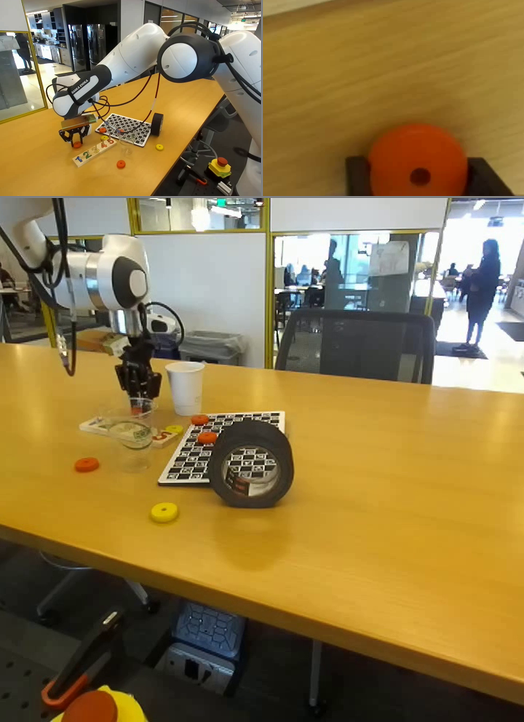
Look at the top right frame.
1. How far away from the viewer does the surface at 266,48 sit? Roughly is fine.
About 159 millimetres
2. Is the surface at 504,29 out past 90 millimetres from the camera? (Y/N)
Y
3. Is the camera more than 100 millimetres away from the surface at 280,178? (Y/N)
Y
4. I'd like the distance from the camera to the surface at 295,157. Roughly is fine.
About 171 millimetres
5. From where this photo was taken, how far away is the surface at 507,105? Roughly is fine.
About 179 millimetres
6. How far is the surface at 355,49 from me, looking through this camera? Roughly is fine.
About 164 millimetres
